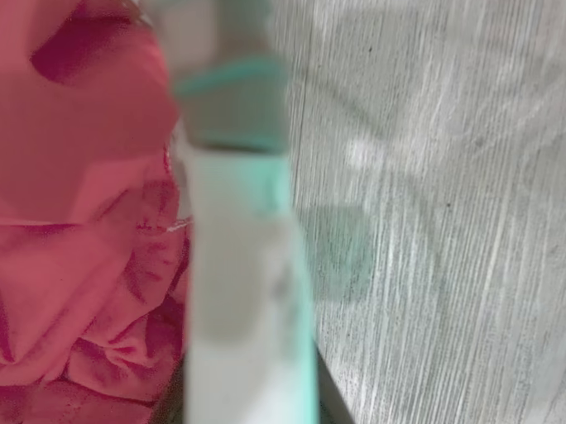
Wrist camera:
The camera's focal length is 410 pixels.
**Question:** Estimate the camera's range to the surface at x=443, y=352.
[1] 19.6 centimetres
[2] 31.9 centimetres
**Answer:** [1] 19.6 centimetres

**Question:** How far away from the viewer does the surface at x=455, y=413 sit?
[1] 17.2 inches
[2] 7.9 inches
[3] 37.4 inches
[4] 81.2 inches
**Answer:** [2] 7.9 inches

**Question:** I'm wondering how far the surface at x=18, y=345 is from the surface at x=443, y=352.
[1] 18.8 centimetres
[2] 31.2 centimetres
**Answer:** [1] 18.8 centimetres

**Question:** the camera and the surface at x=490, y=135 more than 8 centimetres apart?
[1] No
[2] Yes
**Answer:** [2] Yes

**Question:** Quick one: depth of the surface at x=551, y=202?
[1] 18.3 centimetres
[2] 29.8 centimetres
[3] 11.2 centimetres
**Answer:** [1] 18.3 centimetres

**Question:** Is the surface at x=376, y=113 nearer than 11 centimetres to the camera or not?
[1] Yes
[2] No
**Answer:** [2] No

